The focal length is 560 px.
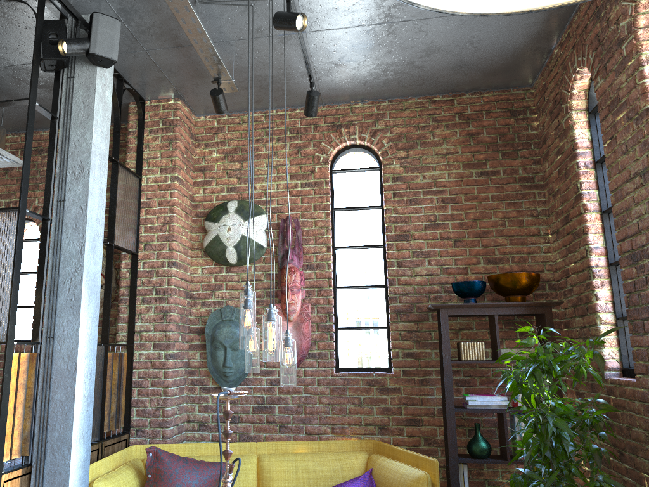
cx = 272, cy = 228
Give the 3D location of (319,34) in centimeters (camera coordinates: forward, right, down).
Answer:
(352, 30, -123)

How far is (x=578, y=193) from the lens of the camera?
11.2ft

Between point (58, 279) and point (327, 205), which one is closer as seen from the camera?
point (58, 279)

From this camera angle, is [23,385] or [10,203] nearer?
[23,385]

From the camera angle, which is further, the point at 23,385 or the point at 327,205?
the point at 327,205

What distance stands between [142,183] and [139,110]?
0.59 m

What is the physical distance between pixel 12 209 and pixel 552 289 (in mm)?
3487

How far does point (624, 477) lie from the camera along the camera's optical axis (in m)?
2.93

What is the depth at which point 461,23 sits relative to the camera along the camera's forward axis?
3419 millimetres

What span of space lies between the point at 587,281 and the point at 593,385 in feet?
1.99

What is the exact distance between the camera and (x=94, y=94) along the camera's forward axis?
3.17 meters

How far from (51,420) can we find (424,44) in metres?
3.13

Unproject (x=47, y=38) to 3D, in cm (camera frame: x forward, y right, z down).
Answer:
(312, -125, -107)

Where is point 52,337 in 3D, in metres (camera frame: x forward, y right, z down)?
(2.91, -1.14, 0.56)

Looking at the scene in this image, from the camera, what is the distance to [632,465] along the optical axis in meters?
2.81

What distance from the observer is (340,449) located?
153 inches

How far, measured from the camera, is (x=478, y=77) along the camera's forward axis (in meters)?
4.09

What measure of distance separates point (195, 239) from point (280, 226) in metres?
0.71

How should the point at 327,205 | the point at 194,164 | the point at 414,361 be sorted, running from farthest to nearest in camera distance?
the point at 194,164 → the point at 327,205 → the point at 414,361

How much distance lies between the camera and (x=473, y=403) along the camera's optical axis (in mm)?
3565

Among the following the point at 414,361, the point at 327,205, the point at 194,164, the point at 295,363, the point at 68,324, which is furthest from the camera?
the point at 194,164

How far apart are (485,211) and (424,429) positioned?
63.6 inches

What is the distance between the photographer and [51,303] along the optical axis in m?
2.95
